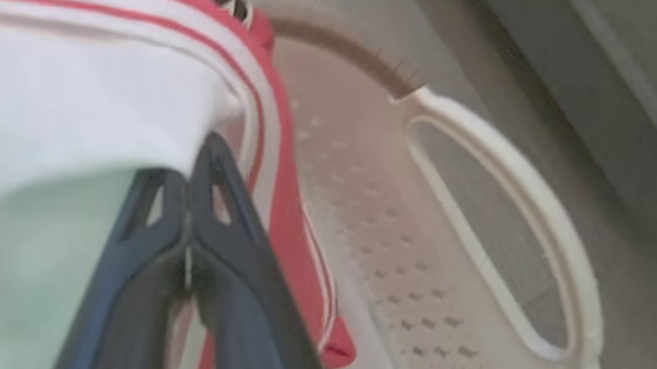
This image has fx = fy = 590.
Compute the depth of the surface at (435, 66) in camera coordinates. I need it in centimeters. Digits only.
45.4

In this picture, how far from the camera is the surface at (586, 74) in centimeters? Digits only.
35.7

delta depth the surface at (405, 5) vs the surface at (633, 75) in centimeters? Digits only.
12.3

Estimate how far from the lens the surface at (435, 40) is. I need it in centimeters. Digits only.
45.7

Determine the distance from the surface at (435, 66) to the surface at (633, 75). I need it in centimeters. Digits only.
14.7

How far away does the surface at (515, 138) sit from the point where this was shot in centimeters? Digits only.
46.6

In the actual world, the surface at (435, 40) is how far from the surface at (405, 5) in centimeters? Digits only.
3.5

